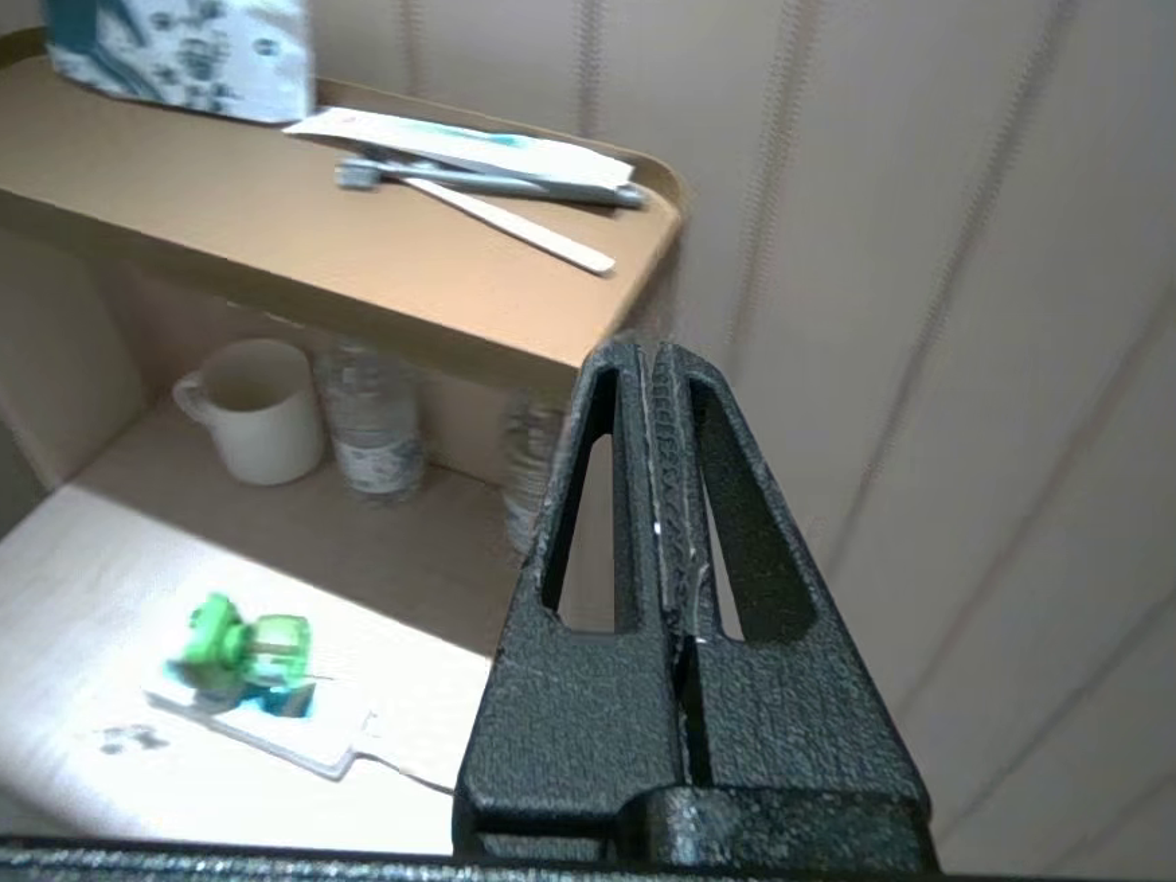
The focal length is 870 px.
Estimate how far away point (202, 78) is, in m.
0.54
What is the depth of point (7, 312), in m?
0.66
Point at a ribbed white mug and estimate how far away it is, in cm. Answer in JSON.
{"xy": [245, 395], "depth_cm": 76.6}
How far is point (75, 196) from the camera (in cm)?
47.5
